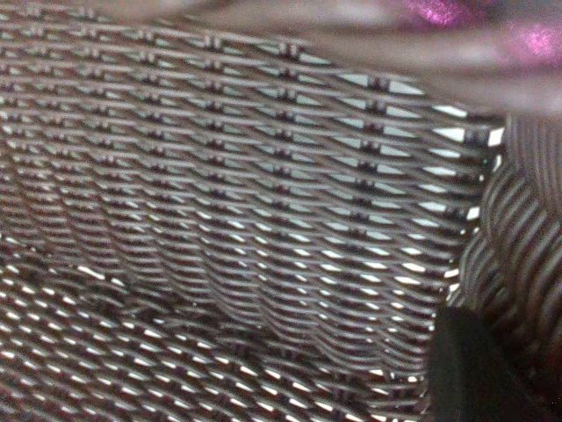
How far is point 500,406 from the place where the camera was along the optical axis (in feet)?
0.283

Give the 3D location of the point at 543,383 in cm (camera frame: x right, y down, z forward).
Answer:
(5.6, 3.5, 11.2)

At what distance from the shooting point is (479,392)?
90mm

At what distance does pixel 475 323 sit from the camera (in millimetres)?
115

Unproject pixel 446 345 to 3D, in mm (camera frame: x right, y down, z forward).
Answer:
(35, 27, 112)

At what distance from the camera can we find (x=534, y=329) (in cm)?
11.6

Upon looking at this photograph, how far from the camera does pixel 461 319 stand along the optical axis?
0.386ft

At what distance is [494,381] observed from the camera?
93 mm

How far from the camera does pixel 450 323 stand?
11.6 centimetres

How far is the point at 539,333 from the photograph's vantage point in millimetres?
114

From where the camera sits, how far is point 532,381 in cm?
11.5
